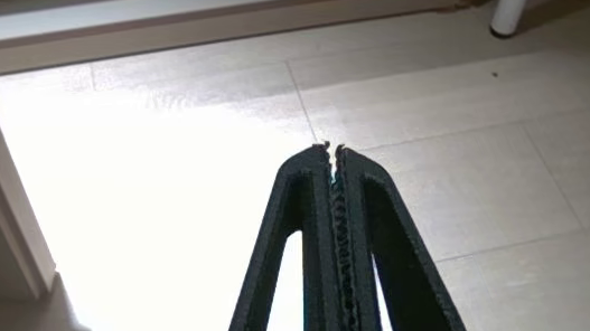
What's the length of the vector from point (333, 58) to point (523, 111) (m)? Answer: 0.299 m
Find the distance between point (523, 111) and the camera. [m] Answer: 1.097 m
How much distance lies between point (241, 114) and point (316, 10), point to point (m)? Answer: 0.228 m
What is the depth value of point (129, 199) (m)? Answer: 0.955 m
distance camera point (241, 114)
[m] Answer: 1.061 m
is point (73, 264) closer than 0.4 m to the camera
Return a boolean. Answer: False
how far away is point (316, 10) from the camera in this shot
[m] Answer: 1.161 m
